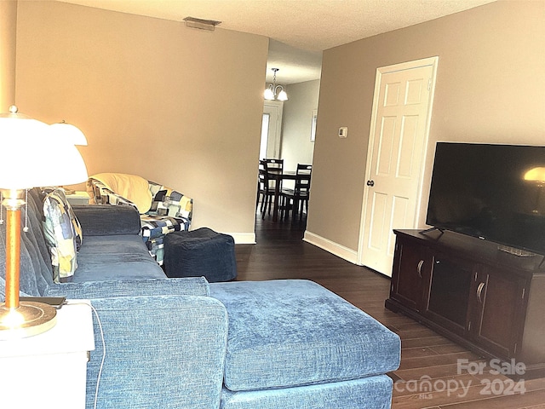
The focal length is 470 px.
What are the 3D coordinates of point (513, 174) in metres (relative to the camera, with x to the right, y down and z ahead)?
(1.53, -0.19, 2.98)

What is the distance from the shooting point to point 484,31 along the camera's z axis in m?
3.62

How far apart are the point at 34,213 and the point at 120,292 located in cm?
104

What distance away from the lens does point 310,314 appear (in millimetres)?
1979

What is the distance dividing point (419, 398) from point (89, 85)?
4263 millimetres

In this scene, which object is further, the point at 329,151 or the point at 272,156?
the point at 272,156

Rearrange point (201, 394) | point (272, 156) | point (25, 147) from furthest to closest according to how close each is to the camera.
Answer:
point (272, 156)
point (201, 394)
point (25, 147)

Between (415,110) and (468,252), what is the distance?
1.75m

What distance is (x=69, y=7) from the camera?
4.70 metres

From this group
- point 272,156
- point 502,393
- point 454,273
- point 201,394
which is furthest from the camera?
point 272,156

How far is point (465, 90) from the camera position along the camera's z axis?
3.78m

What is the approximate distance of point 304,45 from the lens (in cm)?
570

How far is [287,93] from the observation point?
1021 cm

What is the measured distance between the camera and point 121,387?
1424 mm

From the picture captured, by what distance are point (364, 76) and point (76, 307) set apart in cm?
438

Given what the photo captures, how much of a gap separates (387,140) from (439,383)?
8.78 feet

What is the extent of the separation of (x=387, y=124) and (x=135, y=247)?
9.12 ft

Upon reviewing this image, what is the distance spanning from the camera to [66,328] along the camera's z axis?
1.19 meters

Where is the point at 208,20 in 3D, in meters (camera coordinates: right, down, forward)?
(-0.69, -1.96, 5.04)

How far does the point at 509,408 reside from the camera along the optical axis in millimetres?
2375

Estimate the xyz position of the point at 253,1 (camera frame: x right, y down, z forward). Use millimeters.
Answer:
(-165, -1750, 4059)

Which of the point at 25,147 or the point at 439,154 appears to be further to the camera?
the point at 439,154
